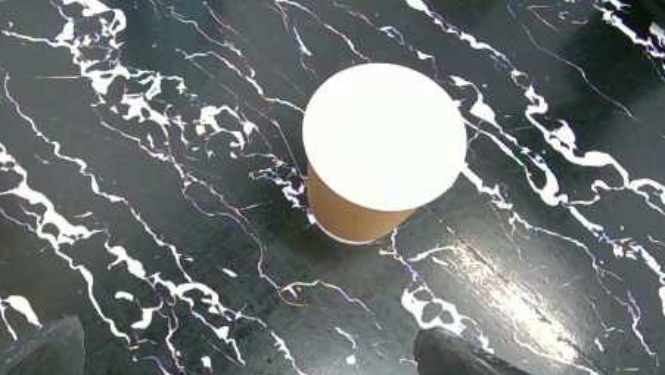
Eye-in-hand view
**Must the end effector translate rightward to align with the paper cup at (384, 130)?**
Yes.

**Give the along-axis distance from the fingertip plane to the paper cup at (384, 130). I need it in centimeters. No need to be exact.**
17 centimetres.

